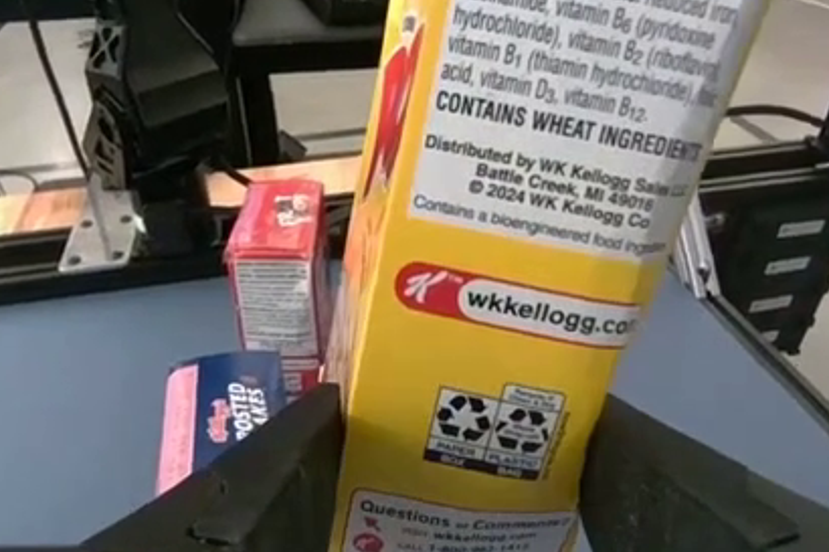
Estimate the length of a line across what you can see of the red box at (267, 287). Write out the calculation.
True span ≈ 4.2 cm
Opposite edges: (231, 287), (320, 287)
Span in pixels = 320 - 231 = 89 px
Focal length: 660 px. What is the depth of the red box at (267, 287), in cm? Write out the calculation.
Distance = focal length × true span / span in pixels = 660 × 4.2 / 89 = 31.1 cm
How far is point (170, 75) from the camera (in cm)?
40.2
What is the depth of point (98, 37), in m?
0.405
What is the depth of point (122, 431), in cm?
37.4
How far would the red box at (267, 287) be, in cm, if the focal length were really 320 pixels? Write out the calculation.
Distance = focal length × true span / span in pixels = 320 × 4.2 / 89 = 15.1 cm
